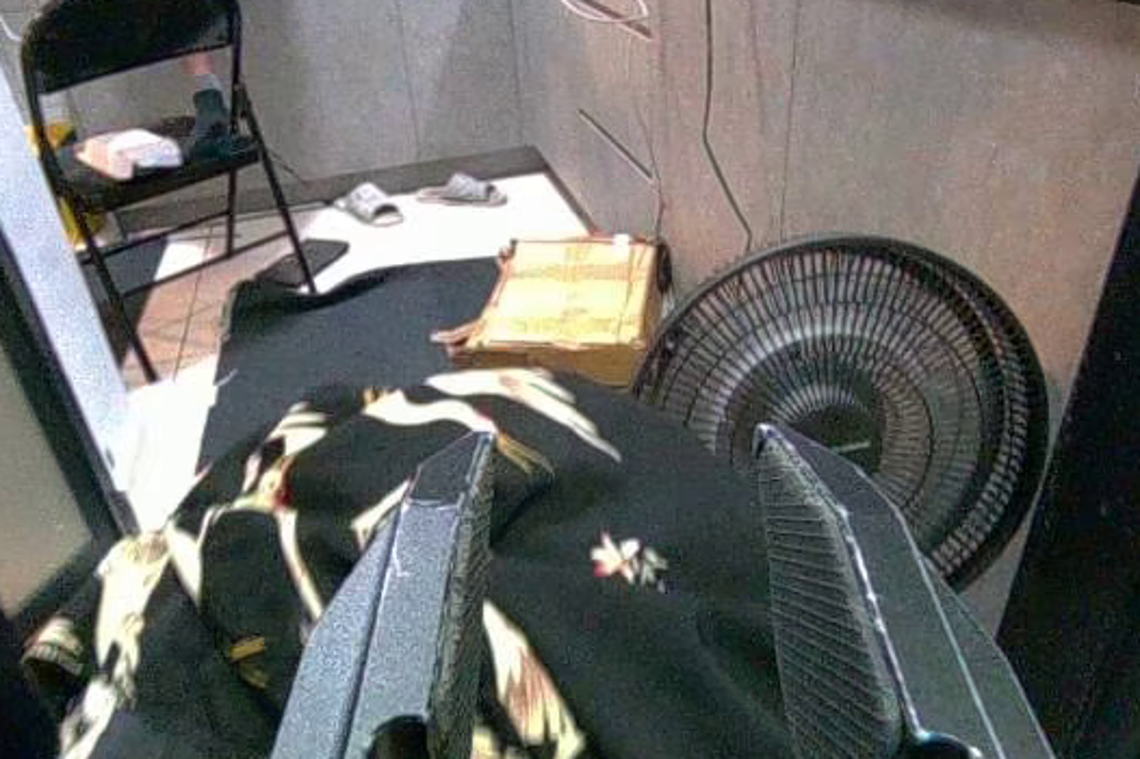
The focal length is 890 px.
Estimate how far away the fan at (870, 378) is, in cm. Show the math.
True span ~ 30.2 cm
Opposite edges: (703, 286), (1041, 472)
Span in pixels = sqrt((1041 - 703)**2 + (472 - 286)**2) = 386 px
Distance from the camera = focal length * true span / span in pixels = 890 * 30.2 / 386 = 69.6 cm
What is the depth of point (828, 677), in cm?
8.0
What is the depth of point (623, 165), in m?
1.660
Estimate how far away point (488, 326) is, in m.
1.377
